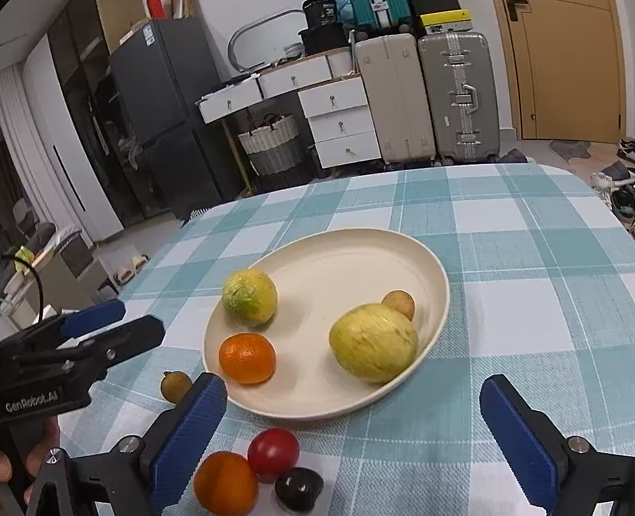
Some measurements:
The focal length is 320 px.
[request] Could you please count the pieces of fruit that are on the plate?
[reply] There are four pieces of fruit on the plate.
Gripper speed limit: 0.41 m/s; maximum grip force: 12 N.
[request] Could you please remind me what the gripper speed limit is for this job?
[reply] 0.41 m/s
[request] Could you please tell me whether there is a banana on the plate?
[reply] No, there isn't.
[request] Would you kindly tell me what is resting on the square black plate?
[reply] The plate is round and cream, holding fruit.
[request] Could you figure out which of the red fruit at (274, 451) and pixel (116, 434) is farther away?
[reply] pixel (116, 434)
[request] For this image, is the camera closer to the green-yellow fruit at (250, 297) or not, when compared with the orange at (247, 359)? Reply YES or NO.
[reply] NO
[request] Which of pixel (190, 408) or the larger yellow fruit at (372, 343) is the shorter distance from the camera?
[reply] pixel (190, 408)
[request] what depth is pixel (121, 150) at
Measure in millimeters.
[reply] 2658 mm
